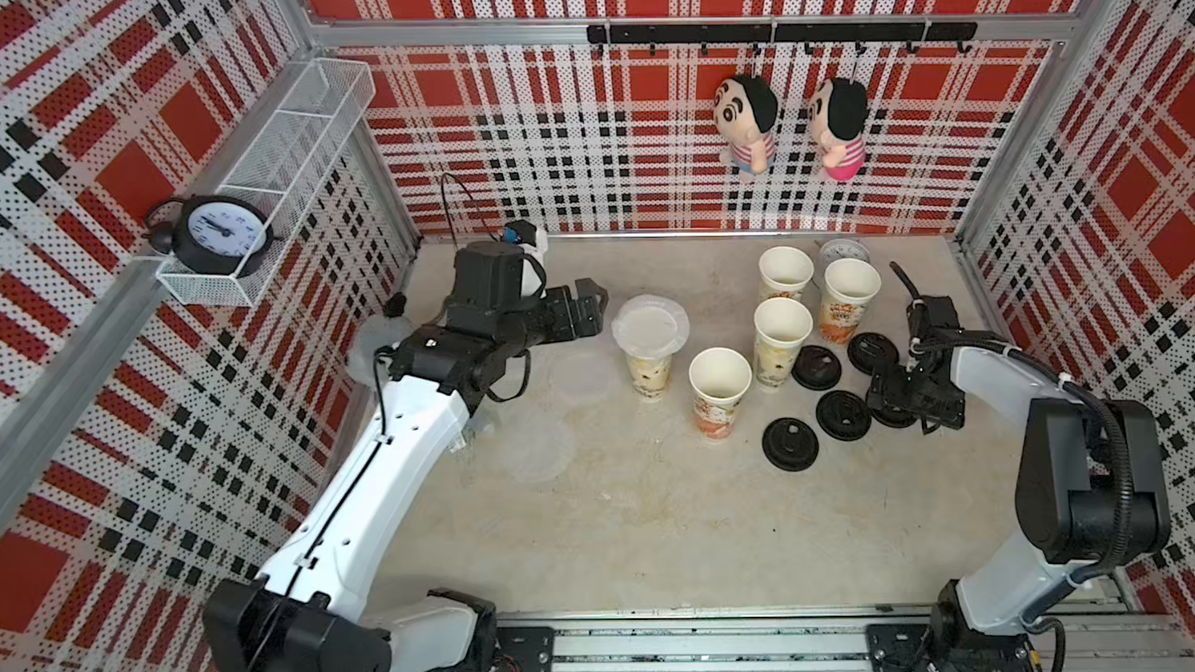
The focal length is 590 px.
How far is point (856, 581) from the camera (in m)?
0.815
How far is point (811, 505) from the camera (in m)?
0.889
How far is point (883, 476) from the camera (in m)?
0.911
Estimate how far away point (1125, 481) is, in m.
0.433
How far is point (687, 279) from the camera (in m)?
1.170
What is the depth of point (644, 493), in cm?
89.0
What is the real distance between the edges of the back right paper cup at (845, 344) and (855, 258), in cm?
15.2
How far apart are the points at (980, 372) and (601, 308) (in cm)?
44.0
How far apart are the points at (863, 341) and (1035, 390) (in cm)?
50.6
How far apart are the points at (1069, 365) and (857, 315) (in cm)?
37.3
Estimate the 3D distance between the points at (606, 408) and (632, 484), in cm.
14.4
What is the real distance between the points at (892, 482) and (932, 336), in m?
0.292
